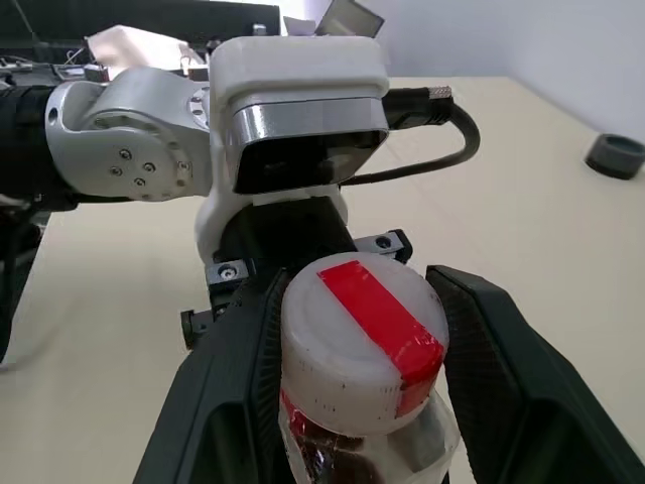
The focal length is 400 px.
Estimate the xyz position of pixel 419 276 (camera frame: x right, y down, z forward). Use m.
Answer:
(0.024, 0.008, 0.093)

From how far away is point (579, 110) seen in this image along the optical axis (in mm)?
657

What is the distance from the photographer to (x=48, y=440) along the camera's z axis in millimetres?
226

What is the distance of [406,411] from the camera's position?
8.1 cm

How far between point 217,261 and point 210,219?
17 mm

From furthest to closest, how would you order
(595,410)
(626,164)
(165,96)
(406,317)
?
(626,164) > (165,96) > (406,317) > (595,410)

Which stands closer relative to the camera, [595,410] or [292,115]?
[595,410]

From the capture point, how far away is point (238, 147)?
0.318ft

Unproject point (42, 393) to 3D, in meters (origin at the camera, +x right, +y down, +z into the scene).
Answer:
(-0.174, 0.096, 0.245)

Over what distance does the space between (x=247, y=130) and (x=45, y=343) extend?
26.6 cm

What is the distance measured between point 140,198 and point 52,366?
0.481 feet

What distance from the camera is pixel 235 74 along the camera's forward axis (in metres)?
0.092

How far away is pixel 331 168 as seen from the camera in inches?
4.84

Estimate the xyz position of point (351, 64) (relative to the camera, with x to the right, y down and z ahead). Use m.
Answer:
(0.008, -0.044, 0.098)

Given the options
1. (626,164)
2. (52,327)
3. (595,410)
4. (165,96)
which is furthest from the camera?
(626,164)

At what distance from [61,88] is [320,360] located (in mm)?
189

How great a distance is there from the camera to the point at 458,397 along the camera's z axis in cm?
8.0

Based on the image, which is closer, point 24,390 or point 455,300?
point 455,300

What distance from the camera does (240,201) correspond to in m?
0.148

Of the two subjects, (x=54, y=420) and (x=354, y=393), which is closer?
(x=354, y=393)

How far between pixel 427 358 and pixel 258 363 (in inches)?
1.31

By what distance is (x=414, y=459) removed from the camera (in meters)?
0.090

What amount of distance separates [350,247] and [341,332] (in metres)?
0.062
